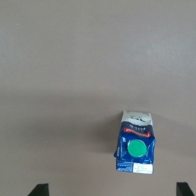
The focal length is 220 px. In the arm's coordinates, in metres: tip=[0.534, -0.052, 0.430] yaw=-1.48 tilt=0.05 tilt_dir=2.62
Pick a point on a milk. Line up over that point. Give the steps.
Milk: pixel (136, 149)
Where the gripper would land: (125, 104)
Gap right in the image: about 0.022 m
Gap up in the image: about -0.052 m
Image right, in the arm's axes = (cos(yaw), sin(yaw)) = (cos(-1.48), sin(-1.48)) = (0.091, -0.996)
Image up, in the arm's axes = (-sin(yaw), cos(yaw)) = (0.996, 0.091)
Move = gap right * image right + gap up * image up = 0.022 * (0.091, -0.996) + (-0.052) * (0.996, 0.091) = (-0.050, -0.027) m
Target = tip + move = (0.534, -0.052) + (-0.050, -0.027) = (0.484, -0.079) m
Length of the move = sqrt((-0.050)^2 + (-0.027)^2) = 0.057 m
Lined up before the move (within 0.02 m)? 0.057 >= 0.02, so no
